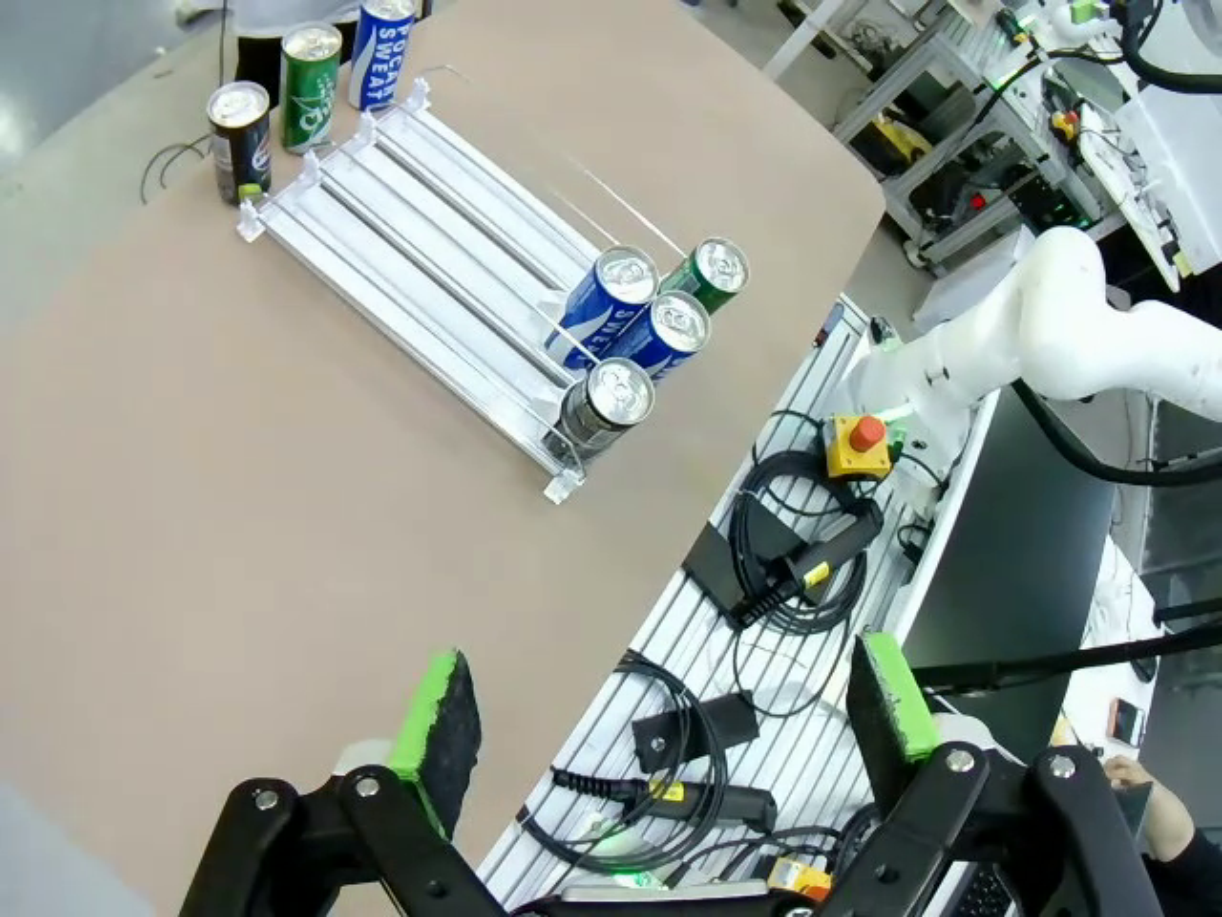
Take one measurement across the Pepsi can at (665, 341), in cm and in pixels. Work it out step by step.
Physical size ≈ 4.6 cm
Edges: (640, 317), (684, 359)
Size in the image = √((684 − 640)² + (359 − 317)²) = 61 px
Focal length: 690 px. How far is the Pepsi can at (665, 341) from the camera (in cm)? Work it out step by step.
Distance from the camera = focal length × physical size ÷ size in the image = 690 × 4.6 ÷ 61 = 52.0 cm
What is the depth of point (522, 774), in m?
0.522
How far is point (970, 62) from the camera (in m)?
1.619
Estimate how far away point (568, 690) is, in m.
0.556
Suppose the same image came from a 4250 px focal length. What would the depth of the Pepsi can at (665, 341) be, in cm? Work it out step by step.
Distance from the camera = focal length × physical size ÷ size in the image = 4250 × 4.6 ÷ 61 = 320.5 cm
